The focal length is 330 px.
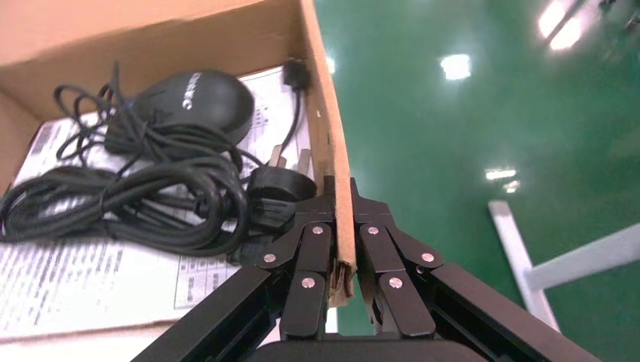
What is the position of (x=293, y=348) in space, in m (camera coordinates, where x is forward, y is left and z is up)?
(0.066, 0.006, -0.033)

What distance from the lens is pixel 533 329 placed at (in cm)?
7.2

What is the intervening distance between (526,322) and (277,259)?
66 millimetres

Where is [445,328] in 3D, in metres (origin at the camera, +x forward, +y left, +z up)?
(0.093, -0.035, -0.041)

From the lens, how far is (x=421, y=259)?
98mm

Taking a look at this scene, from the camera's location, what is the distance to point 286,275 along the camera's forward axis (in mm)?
100

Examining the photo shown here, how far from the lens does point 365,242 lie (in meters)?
0.106

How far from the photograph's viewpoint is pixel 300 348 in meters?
0.065

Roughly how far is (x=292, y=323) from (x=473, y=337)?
1.86 inches

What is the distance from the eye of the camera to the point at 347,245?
0.113m

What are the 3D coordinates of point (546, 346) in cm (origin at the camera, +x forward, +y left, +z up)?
(6.8, -4.7, -3.4)

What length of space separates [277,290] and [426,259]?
0.045 metres

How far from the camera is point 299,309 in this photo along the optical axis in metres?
0.078

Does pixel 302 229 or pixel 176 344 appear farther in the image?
pixel 302 229

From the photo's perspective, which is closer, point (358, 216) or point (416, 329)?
point (416, 329)

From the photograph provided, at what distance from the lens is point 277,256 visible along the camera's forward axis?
0.331ft

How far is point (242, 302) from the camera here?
0.083m

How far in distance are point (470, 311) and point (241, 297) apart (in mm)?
58

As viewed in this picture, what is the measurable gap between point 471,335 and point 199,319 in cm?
6.8
